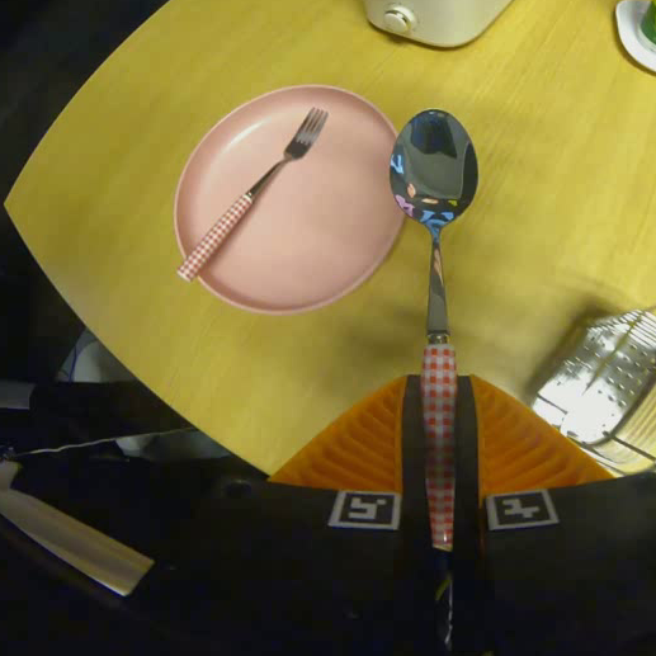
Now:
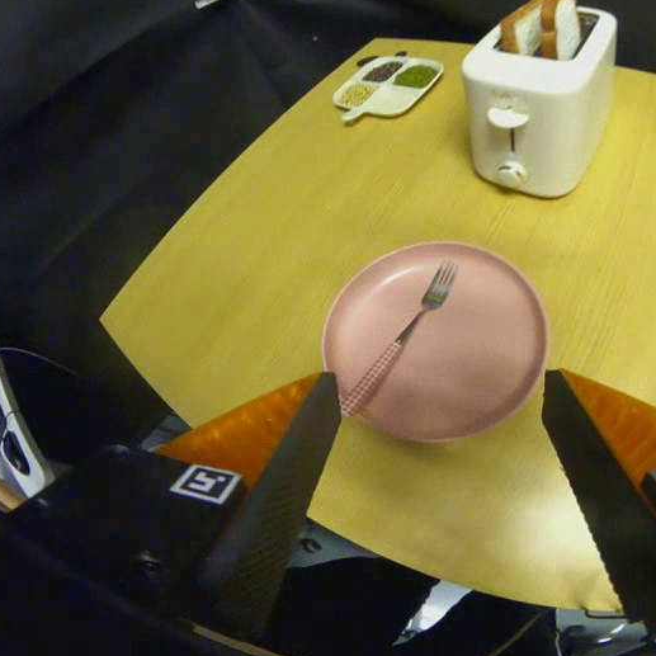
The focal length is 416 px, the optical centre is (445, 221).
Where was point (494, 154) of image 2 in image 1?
out of view
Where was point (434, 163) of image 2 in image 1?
[328, 14]
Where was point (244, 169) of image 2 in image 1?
[145, 36]
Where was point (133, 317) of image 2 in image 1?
[32, 197]
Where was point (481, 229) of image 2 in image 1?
[361, 80]
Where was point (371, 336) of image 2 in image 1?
[223, 188]
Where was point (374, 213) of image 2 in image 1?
[256, 67]
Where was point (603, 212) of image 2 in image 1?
[501, 70]
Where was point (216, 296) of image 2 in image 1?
[99, 162]
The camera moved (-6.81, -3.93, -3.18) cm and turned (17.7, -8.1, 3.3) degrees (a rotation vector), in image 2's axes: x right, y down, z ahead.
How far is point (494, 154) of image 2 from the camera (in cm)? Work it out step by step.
In image 1: out of view, so can't triangulate
Depth ≈ 42.9 cm
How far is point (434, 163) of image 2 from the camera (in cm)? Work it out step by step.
In image 1: (328, 14)
Lens distortion: too large to triangulate
Depth ≈ 52.1 cm
